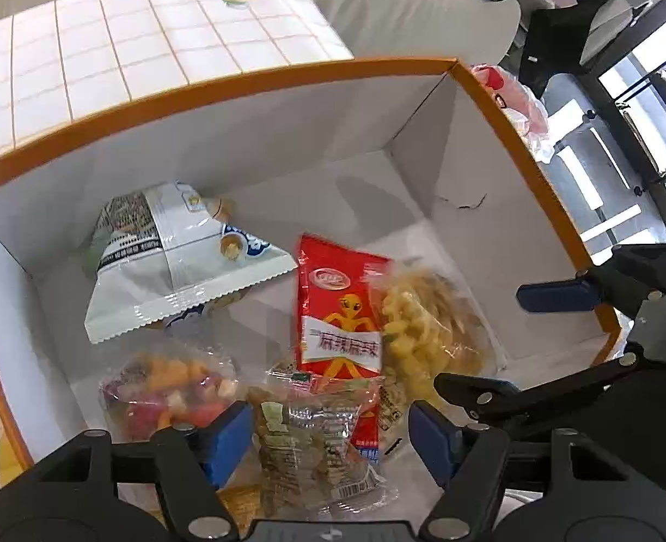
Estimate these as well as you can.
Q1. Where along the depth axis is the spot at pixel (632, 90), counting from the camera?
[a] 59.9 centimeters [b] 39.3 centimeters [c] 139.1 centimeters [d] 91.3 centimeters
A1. c

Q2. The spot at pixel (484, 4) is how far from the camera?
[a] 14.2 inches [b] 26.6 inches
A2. b

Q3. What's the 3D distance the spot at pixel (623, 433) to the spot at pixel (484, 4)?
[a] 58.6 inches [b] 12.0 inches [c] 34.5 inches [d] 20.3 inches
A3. c

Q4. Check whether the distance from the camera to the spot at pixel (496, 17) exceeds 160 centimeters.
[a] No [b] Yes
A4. a

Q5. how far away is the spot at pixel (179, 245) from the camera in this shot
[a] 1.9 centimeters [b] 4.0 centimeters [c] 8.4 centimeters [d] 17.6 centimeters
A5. d

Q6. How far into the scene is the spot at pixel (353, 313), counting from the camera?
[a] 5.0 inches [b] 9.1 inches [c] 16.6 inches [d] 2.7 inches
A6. b

